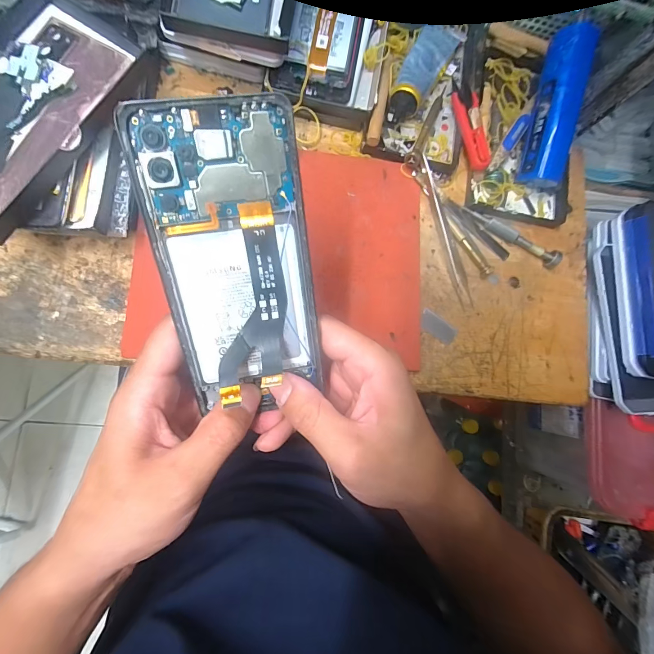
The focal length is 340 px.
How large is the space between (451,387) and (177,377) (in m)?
0.241

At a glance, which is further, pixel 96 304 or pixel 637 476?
pixel 637 476

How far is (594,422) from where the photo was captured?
0.368 m

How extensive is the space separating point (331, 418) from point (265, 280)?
8.1cm

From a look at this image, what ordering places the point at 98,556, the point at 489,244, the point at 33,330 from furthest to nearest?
the point at 489,244 → the point at 33,330 → the point at 98,556

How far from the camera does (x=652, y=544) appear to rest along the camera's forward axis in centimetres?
45.5

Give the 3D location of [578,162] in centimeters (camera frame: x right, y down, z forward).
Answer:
(27.5, -18.0, 37.3)

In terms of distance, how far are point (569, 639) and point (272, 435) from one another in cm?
25.0

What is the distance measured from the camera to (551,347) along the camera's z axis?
1.117ft

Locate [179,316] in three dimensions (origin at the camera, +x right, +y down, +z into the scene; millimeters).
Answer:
(-77, -5, 179)

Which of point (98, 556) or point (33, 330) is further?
point (33, 330)

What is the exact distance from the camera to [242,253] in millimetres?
173

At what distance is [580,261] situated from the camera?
35.6cm

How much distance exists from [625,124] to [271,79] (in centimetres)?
49.7

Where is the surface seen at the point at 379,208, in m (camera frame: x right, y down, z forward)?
(0.051, -0.114, 0.329)

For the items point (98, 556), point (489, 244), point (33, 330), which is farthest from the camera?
point (489, 244)

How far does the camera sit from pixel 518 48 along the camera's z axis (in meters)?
0.356

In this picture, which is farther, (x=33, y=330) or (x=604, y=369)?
(x=604, y=369)

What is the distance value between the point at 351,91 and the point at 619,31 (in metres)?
0.274

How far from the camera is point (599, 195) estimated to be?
478mm

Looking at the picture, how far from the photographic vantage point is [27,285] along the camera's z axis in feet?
0.910

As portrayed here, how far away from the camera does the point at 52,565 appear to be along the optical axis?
168mm
